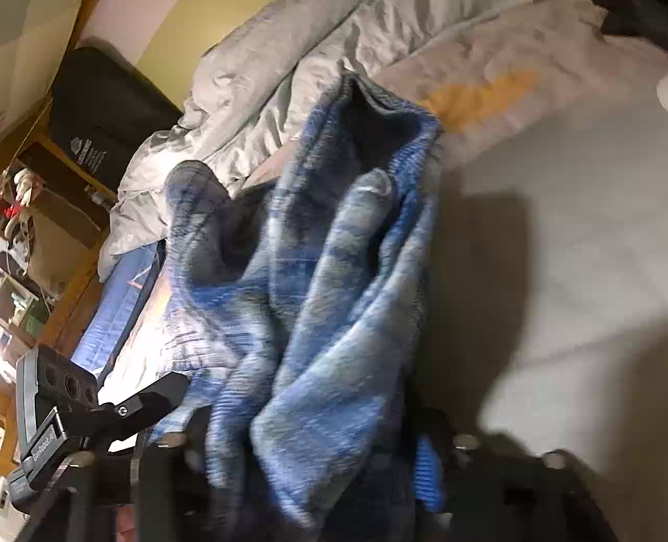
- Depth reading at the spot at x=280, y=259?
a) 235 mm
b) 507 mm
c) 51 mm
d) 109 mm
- d)
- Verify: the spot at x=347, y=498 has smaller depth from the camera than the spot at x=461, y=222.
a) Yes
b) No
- a)
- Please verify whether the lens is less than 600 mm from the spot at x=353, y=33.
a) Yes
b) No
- a)
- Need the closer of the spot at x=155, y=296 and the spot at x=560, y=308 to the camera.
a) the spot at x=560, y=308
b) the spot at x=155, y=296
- a)
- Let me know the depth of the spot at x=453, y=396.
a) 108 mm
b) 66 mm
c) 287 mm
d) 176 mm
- a)
